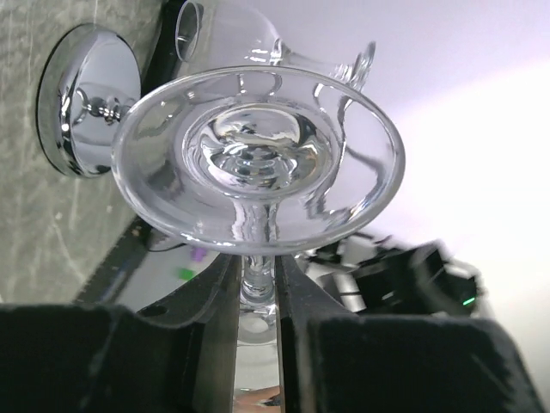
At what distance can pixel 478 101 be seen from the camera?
0.752m

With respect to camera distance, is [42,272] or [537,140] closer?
[42,272]

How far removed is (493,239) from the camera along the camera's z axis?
1.015 meters

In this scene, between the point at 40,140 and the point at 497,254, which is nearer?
the point at 40,140

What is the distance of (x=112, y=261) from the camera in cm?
49.4

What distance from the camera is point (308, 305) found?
80 mm

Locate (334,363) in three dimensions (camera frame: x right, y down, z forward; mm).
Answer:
(6, 14, 31)

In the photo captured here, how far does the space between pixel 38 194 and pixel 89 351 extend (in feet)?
1.078

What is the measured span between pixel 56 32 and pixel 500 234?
45.24 inches

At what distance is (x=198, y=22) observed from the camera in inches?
18.04

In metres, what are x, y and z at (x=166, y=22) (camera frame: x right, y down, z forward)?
(-0.138, -0.239, 0.429)

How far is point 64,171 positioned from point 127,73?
4.75 inches

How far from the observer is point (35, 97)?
0.861 feet

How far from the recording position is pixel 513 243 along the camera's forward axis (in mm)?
1013

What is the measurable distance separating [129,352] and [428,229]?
3.587 feet

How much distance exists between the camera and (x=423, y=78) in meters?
0.732

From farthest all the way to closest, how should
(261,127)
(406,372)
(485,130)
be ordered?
(485,130) → (261,127) → (406,372)
